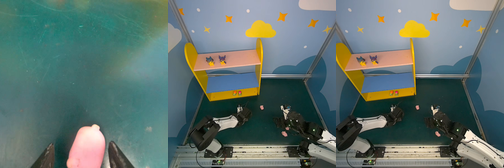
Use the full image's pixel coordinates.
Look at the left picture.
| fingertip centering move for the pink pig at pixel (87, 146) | right 1 centimetre, then up 1 centimetre |
